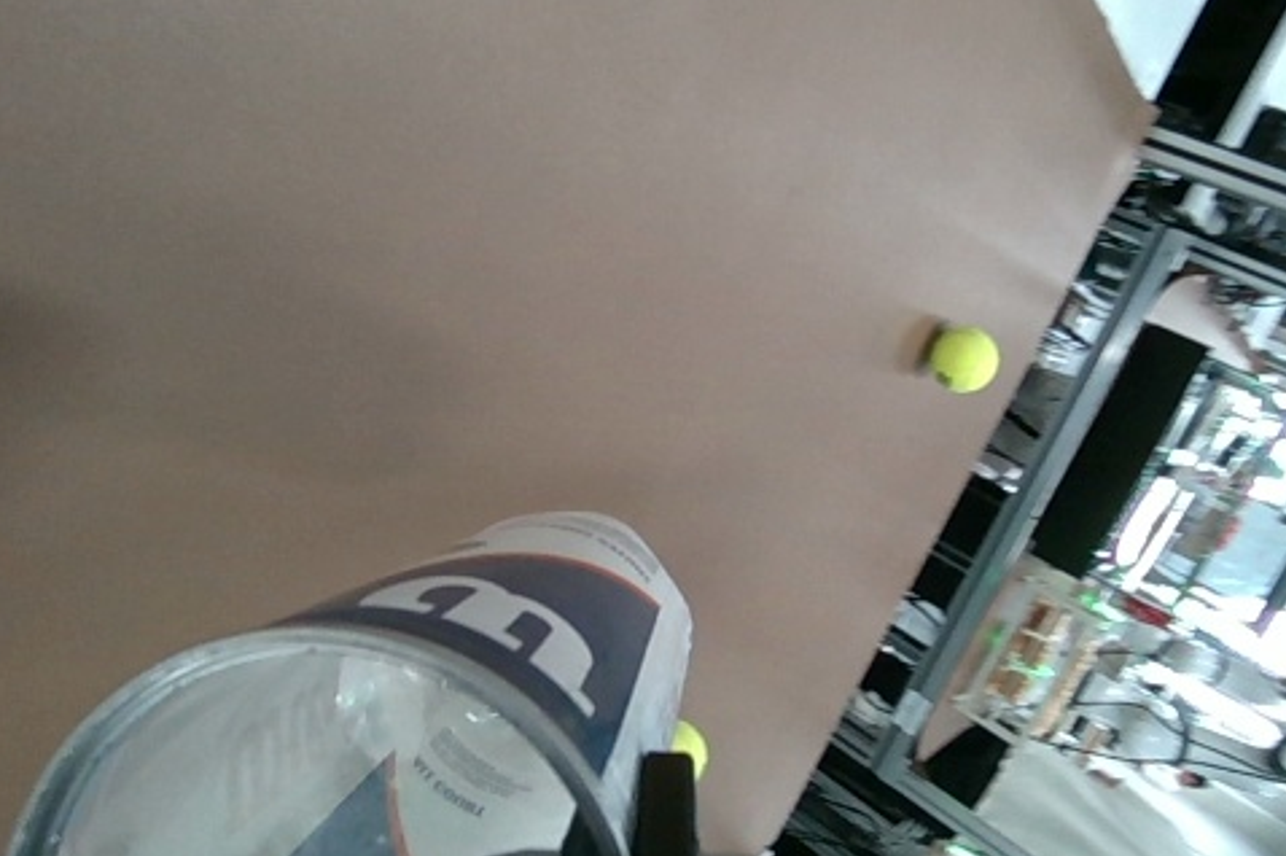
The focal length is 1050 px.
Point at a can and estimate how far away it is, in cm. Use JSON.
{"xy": [421, 728], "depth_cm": 21.3}
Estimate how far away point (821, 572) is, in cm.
116.4
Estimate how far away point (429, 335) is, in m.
0.509
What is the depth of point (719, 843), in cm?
135.7
